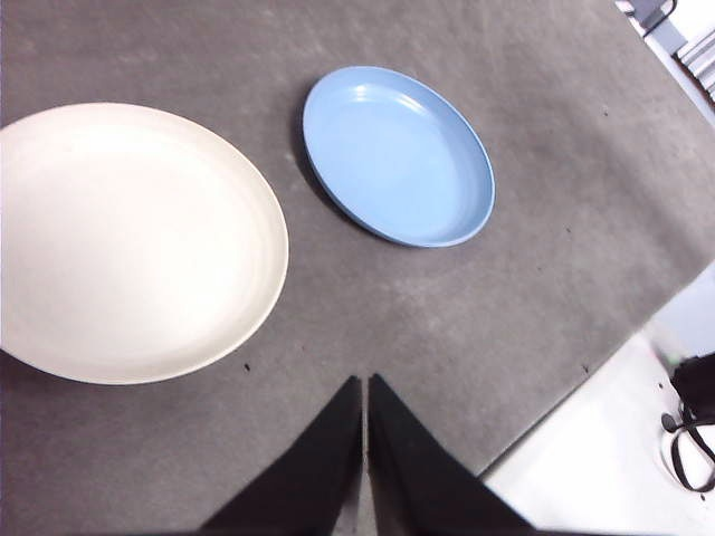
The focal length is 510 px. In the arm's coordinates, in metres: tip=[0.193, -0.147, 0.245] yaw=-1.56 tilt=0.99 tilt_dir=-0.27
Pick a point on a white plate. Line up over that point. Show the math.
White plate: at (129, 239)
Going straight down, the gripper lands at: (221, 513)
Gap right in the picture: about -0.087 m
Gap up in the picture: about 0.163 m
Picture right, in the arm's axes = (cos(yaw), sin(yaw)) = (cos(-1.56), sin(-1.56)) = (0.011, -1.000)
Picture up, in the arm's axes = (-sin(yaw), cos(yaw)) = (1.000, 0.011)
Move = gap right * picture right + gap up * picture up = -0.087 * (0.011, -1.000) + 0.163 * (1.000, 0.011) = (0.162, 0.089) m
Target = tip + move = (0.193, -0.147) + (0.162, 0.089) = (0.355, -0.058) m
Length of the move = sqrt(0.162^2 + 0.089^2) = 0.185 m
Lined up before moving (within 0.02 m)? 0.185 >= 0.02, so no
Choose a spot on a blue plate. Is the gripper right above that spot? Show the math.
Blue plate: at (399, 154)
Going straight down, the gripper lands at: (221, 513)
Gap right in the picture: about 0.121 m
Gap up in the picture: about 0.320 m
Picture right, in the arm's axes = (cos(yaw), sin(yaw)) = (cos(-1.56), sin(-1.56)) = (0.011, -1.000)
Picture up, in the arm's axes = (-sin(yaw), cos(yaw)) = (1.000, 0.011)
Move = gap right * picture right + gap up * picture up = 0.121 * (0.011, -1.000) + 0.320 * (1.000, 0.011) = (0.321, -0.117) m
Target = tip + move = (0.193, -0.147) + (0.321, -0.117) = (0.514, -0.264) m
Length of the move = sqrt(0.321^2 + (-0.117)^2) = 0.342 m
Lined up (within 0.02 m)? 0.342 >= 0.02, so no
